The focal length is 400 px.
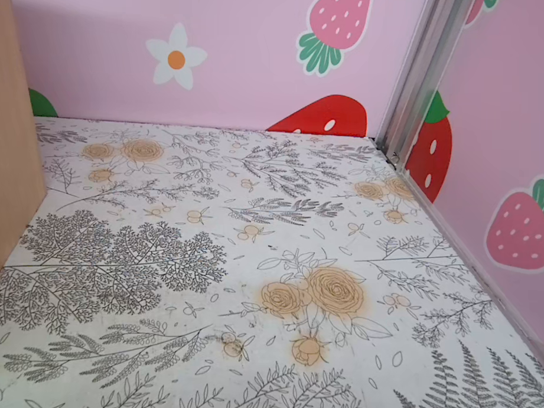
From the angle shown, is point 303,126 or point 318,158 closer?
point 318,158

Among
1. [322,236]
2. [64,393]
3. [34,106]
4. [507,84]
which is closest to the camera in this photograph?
[64,393]

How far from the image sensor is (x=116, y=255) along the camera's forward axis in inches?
10.41

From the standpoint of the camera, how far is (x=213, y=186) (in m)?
0.355

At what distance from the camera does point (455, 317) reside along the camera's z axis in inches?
11.21

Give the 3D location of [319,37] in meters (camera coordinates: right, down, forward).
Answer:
(0.048, -0.170, 0.458)

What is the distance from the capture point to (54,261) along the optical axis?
0.248m

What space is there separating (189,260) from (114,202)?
0.085 meters

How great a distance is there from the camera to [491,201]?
403 mm

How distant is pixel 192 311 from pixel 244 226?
0.094 meters

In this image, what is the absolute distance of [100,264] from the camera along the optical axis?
255mm

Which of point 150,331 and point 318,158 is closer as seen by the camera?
point 150,331

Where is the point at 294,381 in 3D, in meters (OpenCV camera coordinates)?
(0.011, 0.094, 0.219)

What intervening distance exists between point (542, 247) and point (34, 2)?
0.497 meters

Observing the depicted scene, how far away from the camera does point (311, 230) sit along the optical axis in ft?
1.087

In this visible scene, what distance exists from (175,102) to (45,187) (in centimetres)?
19.9

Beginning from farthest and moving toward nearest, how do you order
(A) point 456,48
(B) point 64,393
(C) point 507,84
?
1. (A) point 456,48
2. (C) point 507,84
3. (B) point 64,393

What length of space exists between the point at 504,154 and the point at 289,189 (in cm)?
19.7

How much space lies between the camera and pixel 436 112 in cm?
48.5

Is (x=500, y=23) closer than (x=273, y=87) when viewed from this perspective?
Yes

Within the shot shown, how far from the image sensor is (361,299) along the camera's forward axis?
0.920 ft

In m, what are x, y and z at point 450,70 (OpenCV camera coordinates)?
(0.190, -0.133, 0.464)

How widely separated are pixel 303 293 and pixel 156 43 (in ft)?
0.977
